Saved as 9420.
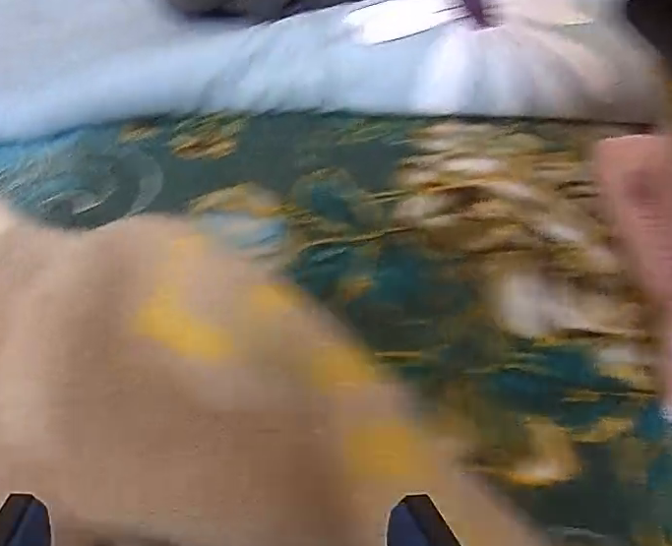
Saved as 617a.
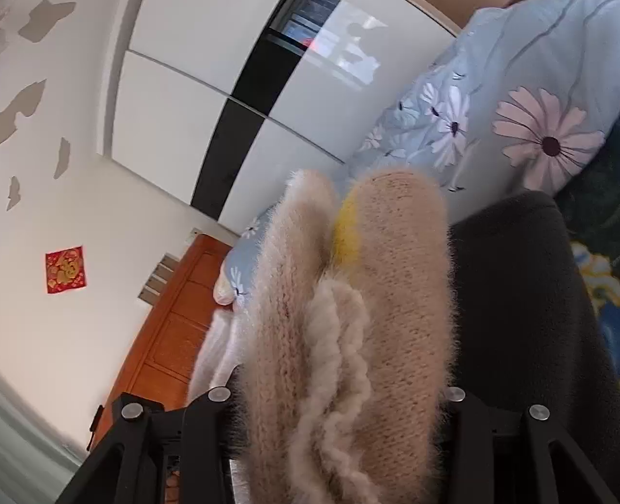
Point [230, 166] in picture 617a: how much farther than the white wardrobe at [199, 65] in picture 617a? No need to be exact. 492 millimetres
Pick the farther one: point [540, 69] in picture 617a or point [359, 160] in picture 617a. point [359, 160] in picture 617a
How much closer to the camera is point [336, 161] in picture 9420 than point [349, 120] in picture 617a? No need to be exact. 1172 millimetres
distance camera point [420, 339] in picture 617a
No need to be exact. 75 millimetres
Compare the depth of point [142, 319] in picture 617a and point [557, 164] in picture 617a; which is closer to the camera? point [557, 164] in picture 617a
